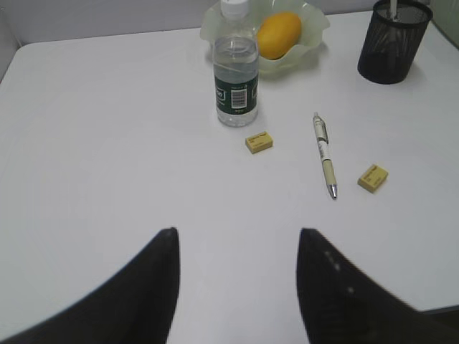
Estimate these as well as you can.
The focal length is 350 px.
To get rid of the eraser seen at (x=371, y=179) with a single half-width crop, which side should I cut away, left or right? Answer: right
If you covered the half of the photo that doesn't show the eraser, which half would stay visible, right or left? Answer: right
